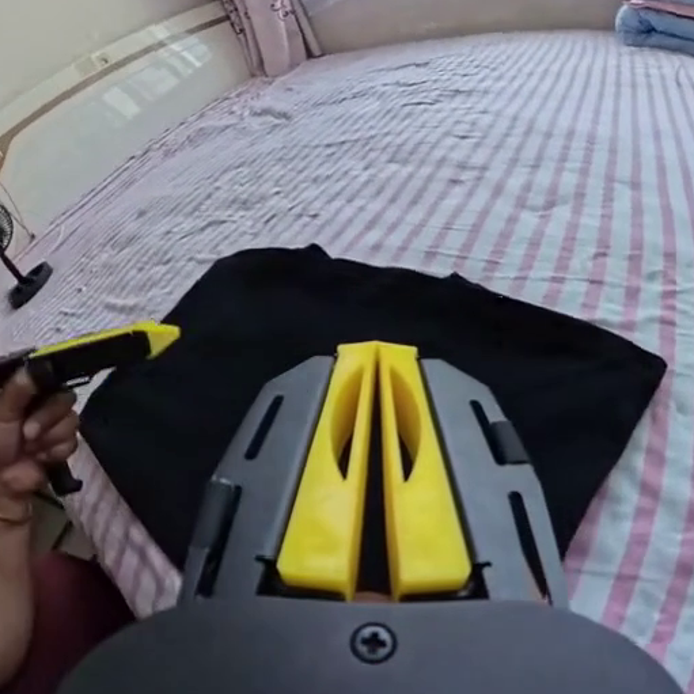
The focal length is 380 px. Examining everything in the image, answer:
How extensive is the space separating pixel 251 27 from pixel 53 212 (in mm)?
1891

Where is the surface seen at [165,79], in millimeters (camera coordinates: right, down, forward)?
(-1263, -1792, 2075)

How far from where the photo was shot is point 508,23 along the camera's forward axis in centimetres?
169.4

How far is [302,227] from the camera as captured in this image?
0.76 m

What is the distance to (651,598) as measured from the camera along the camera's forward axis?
214 mm

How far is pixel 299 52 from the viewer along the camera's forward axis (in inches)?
94.92

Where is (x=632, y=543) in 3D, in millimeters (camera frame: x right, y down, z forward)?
(248, 174, 250)

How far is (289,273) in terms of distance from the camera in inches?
24.73

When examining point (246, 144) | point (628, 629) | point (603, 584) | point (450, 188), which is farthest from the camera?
point (246, 144)

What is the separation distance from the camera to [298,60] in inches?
95.45

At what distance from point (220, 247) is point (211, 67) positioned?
95.38 inches

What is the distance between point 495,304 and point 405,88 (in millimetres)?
1233

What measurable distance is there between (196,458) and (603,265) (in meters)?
0.60

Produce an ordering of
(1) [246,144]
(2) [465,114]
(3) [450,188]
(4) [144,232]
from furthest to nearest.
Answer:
(1) [246,144], (4) [144,232], (2) [465,114], (3) [450,188]

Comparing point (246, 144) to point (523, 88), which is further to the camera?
point (246, 144)

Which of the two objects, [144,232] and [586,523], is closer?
[586,523]

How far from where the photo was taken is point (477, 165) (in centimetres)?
71.4

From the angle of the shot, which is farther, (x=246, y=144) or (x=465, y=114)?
(x=246, y=144)

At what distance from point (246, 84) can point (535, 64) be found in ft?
7.09

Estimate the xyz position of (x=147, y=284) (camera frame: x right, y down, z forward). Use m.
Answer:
(-0.498, -0.155, 0.881)

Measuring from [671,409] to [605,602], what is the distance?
20.6 centimetres

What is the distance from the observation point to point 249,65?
2490mm

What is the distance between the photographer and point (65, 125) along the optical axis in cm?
168.9
